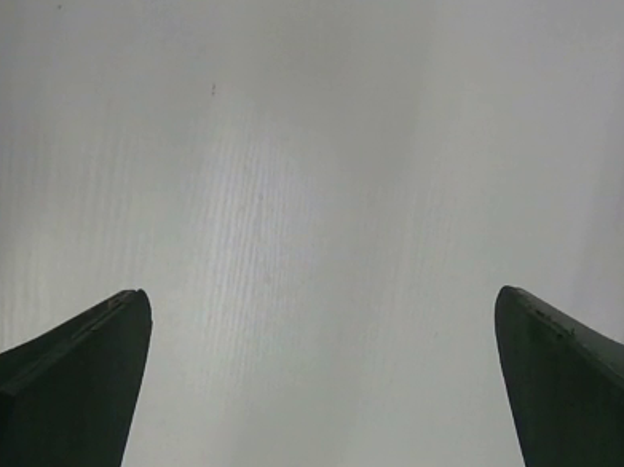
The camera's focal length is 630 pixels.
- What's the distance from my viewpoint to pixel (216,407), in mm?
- ~377 mm.
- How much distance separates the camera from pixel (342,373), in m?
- ~0.417 m.
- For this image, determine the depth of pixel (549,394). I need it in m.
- ~0.112 m.
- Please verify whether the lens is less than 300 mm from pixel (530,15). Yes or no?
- No.
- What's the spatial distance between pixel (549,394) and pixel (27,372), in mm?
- ~88 mm.
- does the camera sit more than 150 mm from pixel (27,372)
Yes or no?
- No.
